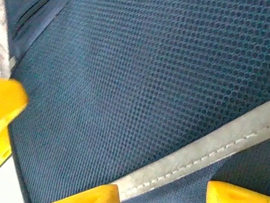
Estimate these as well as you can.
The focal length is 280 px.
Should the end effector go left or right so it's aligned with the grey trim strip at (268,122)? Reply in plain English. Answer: For alignment with the grey trim strip at (268,122), the direction of travel is right.
